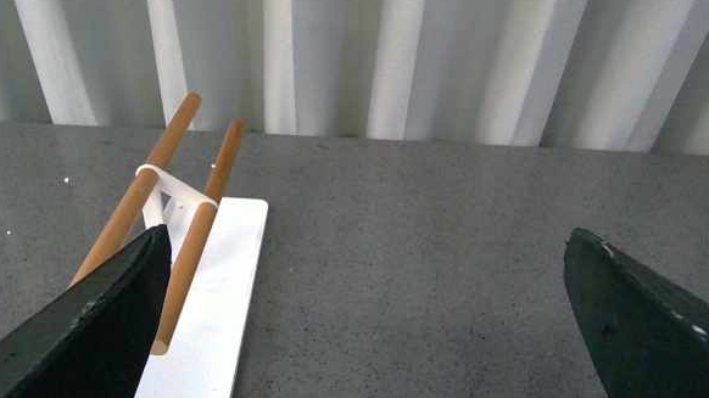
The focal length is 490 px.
Question: Please report the distance between the lens and the white stand at (x=204, y=331).
a. 15.5 cm
b. 64.4 cm
c. 40.1 cm
d. 24.9 cm
Answer: c. 40.1 cm

Question: Left of the end effector or right of it, where's the white stand at (x=204, y=331)?
a. left
b. right
Answer: a. left

Question: In the wrist camera's image, what's the vertical gap between the white stand at (x=204, y=331) and the gripper's pointing direction?
a. up 26.5 cm
b. down 26.5 cm
Answer: b. down 26.5 cm

